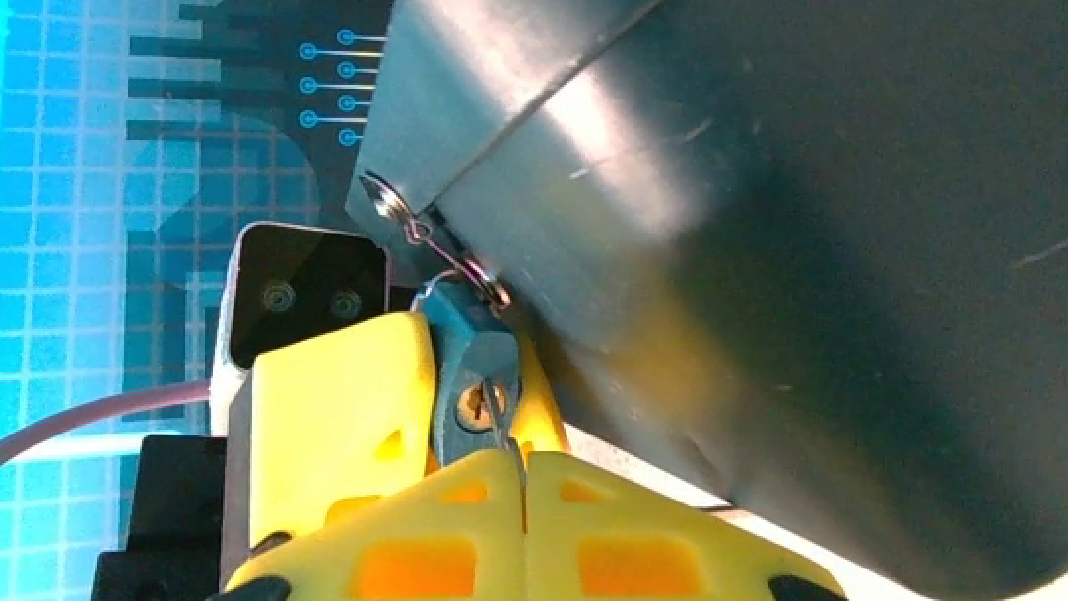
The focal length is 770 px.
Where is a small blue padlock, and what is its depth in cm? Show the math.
Pixel: (475, 345)
Edges: (439, 373), (519, 365)
Size in the image = √((519 - 439)² + (373 - 365)²) = 80 px
True size ≈ 1.2 cm
Distance = focal length · true size / size in the image = 770 · 1.2 / 80 = 11.6 cm
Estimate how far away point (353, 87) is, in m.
0.804
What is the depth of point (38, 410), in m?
0.666
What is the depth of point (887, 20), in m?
0.059
